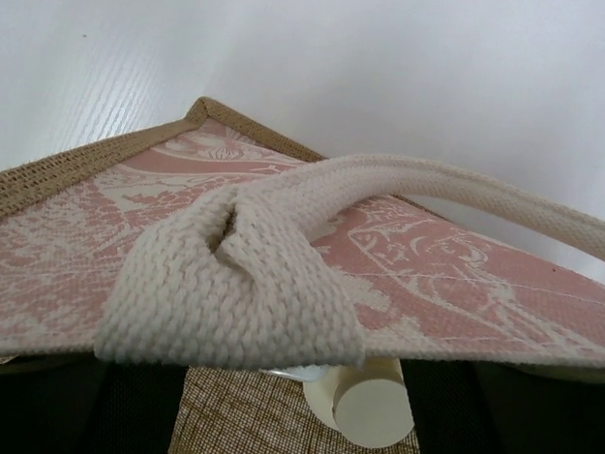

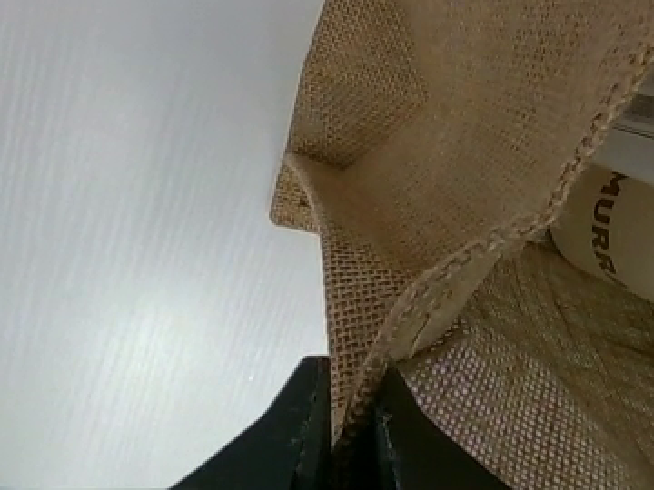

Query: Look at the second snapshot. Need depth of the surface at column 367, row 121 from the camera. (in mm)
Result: approximately 310 mm
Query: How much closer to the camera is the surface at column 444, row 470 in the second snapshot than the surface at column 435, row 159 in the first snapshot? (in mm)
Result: 213 mm
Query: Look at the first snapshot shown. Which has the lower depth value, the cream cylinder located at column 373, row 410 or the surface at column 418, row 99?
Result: the cream cylinder located at column 373, row 410
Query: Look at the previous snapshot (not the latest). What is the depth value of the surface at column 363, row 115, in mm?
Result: approximately 295 mm
